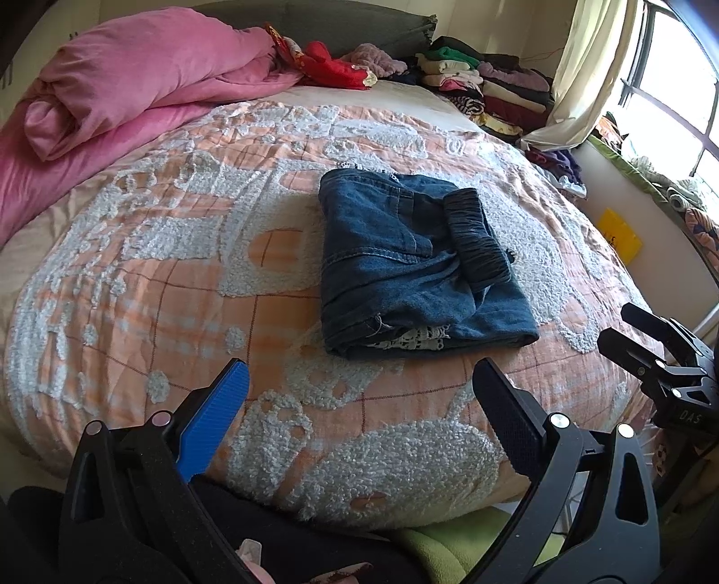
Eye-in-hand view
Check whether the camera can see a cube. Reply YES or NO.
NO
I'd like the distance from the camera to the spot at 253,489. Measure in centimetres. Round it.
Close to 14 cm.
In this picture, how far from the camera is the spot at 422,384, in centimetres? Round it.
Maybe 19 cm.
